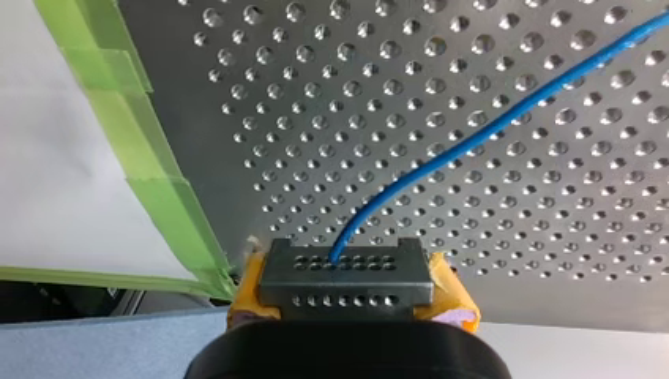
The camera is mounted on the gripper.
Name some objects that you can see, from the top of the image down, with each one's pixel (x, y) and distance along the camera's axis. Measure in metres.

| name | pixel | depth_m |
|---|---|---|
| green tape | [92, 35] | 0.240 |
| white paper sheet | [67, 202] | 0.356 |
| green tape | [7, 273] | 0.467 |

